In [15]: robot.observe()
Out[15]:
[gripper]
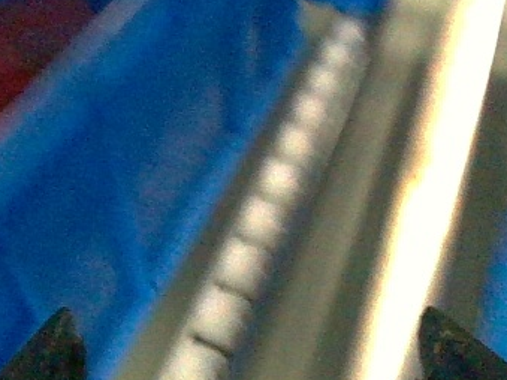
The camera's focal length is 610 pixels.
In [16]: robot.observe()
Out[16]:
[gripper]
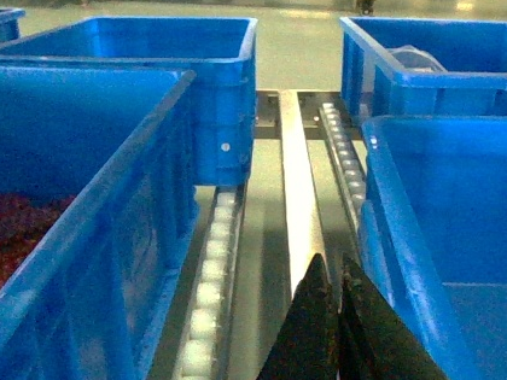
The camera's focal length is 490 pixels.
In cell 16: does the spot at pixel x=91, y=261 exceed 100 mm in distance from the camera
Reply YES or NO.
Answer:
YES
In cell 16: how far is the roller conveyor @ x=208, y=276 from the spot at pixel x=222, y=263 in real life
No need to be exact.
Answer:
27 mm
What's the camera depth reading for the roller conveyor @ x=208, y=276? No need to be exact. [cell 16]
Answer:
474 mm
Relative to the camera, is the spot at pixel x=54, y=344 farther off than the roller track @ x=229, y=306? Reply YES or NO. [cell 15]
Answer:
NO
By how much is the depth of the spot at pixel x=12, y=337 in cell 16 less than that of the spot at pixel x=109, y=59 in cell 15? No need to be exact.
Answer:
40 mm
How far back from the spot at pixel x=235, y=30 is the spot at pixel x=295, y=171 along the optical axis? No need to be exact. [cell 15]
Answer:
57 mm
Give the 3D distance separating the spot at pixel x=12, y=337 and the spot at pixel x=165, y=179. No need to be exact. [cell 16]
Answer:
242 mm
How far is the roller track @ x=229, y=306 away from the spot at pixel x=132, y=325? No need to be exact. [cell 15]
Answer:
58 mm
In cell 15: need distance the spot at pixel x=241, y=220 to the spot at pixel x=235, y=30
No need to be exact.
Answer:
117 mm
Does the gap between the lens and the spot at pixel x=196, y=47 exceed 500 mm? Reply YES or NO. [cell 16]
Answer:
YES
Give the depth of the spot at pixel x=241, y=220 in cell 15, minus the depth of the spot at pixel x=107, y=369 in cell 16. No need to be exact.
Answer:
92 mm
